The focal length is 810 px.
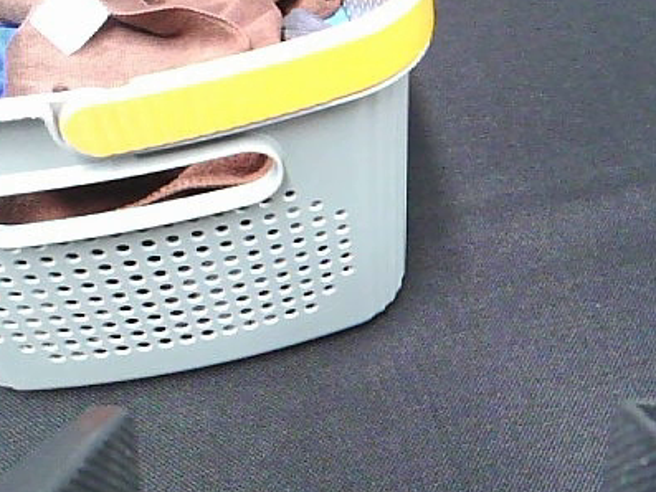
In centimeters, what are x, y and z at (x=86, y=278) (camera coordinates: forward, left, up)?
(35.6, 10.3, -1.4)

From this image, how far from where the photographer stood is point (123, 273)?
0.357 metres

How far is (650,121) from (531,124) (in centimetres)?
7.6

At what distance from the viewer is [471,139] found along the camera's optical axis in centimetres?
52.9

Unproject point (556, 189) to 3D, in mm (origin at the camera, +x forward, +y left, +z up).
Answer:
(494, -140, 35)

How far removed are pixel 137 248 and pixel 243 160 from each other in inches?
2.30

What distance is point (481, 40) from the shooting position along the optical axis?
597 mm

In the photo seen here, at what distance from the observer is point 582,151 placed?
512 millimetres

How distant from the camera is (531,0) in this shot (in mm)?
623

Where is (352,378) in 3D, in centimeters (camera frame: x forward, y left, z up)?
(42.0, -1.3, -6.9)

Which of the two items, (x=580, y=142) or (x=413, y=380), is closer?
(x=413, y=380)

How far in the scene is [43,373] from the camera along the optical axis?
41.2cm

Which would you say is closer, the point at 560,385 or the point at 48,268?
the point at 48,268

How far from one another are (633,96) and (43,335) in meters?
0.397

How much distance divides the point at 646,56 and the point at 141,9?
343 millimetres

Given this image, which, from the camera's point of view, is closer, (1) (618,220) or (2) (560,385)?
(2) (560,385)

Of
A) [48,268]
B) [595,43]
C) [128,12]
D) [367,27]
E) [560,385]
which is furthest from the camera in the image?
[595,43]

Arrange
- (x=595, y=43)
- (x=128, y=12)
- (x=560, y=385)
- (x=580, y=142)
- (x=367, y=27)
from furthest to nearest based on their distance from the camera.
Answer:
(x=595, y=43) → (x=580, y=142) → (x=128, y=12) → (x=560, y=385) → (x=367, y=27)

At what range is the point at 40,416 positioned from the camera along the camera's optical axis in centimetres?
42.3

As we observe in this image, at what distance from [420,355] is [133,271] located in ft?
0.512

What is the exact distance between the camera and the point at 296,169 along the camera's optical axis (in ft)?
1.085

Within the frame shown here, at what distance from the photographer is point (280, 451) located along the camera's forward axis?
39.7cm

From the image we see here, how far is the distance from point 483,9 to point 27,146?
1.387ft
